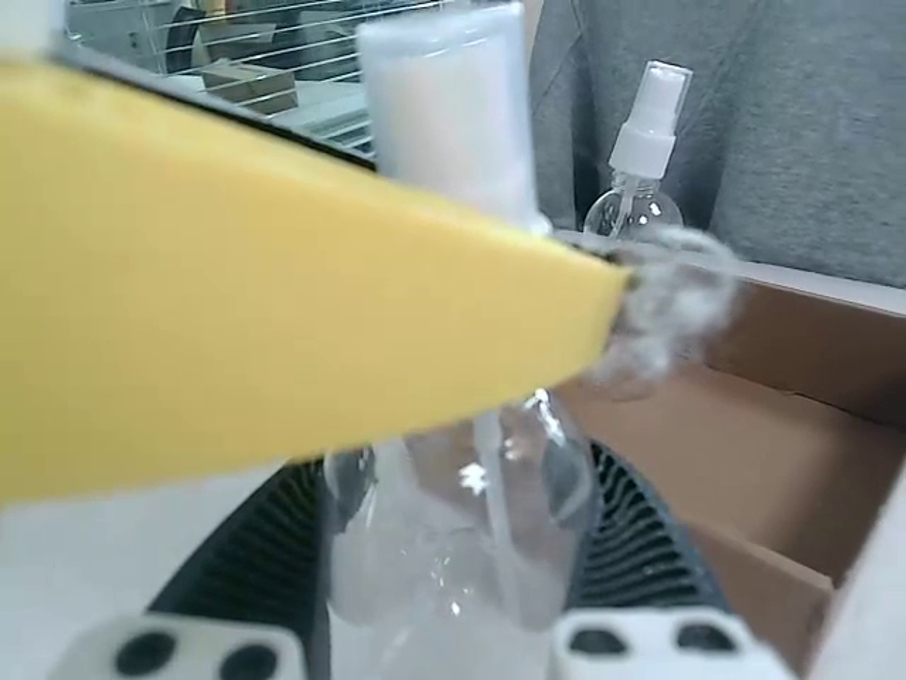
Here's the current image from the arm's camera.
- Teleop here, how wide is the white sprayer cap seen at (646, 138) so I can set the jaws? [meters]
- 0.018 m.
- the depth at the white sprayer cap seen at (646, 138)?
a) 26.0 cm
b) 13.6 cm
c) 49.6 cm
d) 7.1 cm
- a
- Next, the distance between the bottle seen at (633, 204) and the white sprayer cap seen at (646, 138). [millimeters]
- 29 mm.
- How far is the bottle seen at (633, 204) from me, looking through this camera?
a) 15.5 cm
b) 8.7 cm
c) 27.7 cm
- c
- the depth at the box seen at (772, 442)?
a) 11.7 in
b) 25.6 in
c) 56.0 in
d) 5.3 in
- a
